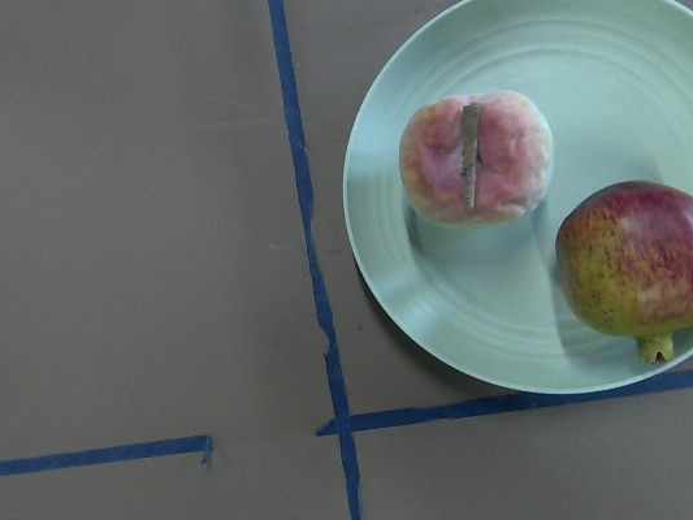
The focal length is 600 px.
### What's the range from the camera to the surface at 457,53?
around 35.3 cm

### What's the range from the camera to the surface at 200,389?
around 39.8 cm

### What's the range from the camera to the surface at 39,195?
around 42.7 cm

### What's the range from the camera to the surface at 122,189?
around 41.4 cm

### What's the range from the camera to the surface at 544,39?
around 34.8 cm

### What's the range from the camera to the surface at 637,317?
around 27.8 cm

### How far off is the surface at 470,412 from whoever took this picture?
around 36.2 cm

